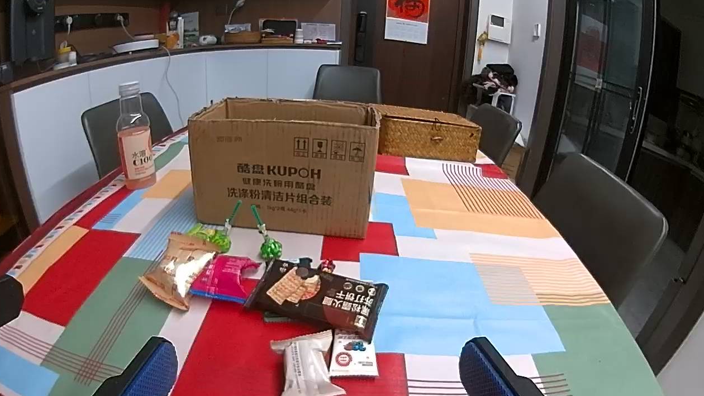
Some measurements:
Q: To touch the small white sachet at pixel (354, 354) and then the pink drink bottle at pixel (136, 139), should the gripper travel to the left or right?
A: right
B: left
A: B
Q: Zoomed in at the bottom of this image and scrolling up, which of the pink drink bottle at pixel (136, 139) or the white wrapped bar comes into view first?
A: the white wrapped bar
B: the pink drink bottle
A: A
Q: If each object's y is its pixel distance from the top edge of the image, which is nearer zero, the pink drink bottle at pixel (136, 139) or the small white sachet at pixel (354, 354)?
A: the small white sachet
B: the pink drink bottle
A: B
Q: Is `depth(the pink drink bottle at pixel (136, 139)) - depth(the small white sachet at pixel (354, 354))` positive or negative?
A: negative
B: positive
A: B
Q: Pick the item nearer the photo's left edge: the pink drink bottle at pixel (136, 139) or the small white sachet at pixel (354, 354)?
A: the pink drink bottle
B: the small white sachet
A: A
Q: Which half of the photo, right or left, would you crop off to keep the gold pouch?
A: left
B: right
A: B
